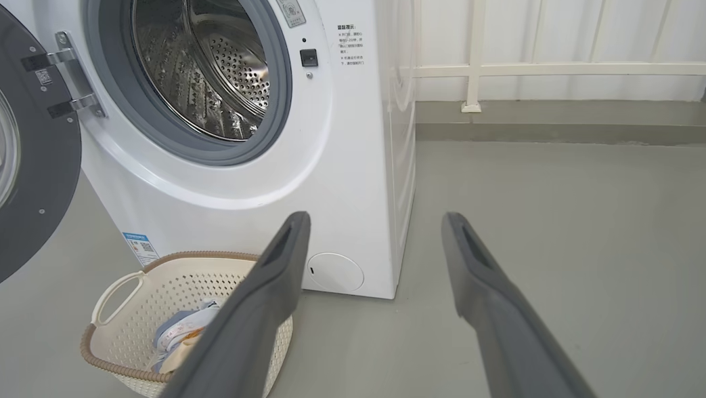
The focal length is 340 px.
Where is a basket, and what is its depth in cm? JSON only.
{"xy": [192, 275], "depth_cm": 62.0}
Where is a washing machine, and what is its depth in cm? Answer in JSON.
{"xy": [162, 89], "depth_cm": 59.6}
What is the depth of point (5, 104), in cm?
42.2
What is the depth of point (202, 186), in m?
0.587
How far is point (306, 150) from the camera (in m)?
0.498
